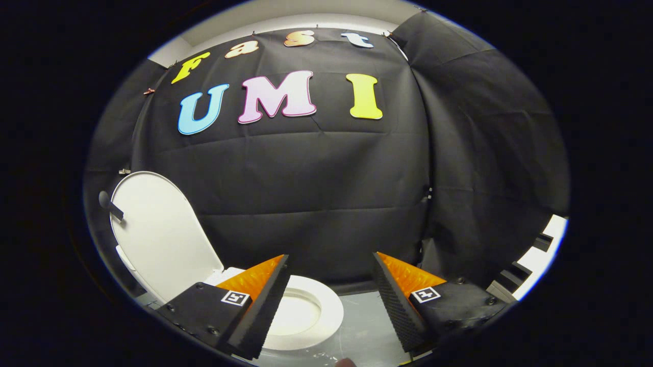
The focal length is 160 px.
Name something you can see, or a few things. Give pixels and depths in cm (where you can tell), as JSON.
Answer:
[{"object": "small dark handle", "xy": [109, 205]}, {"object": "white toilet lid", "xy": [158, 234]}, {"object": "white toilet seat", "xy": [326, 311]}, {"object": "black cloth wall", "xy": [316, 193], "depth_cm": 73.2}, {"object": "pale floor", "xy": [362, 326]}]

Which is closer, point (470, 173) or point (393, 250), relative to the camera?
point (470, 173)

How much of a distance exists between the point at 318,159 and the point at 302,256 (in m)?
0.56

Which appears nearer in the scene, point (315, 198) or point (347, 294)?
point (315, 198)

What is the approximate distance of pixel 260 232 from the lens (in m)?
0.73

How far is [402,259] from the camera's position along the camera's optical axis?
0.84 metres

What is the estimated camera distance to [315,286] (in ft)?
1.41

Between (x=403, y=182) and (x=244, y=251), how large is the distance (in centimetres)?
92.3

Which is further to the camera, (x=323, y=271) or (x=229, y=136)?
(x=323, y=271)

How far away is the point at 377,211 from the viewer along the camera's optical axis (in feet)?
2.50

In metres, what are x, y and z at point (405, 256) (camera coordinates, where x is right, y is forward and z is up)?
(0.455, 0.837, -0.494)

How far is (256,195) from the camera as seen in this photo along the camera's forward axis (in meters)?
0.70

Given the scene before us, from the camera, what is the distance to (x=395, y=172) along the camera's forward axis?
735mm

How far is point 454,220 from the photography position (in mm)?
591

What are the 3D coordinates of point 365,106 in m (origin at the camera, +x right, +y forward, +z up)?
(0.161, 0.674, 0.426)

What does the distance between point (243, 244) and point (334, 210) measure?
52.7 cm

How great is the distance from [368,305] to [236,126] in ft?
4.62

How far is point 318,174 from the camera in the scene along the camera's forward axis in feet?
2.35
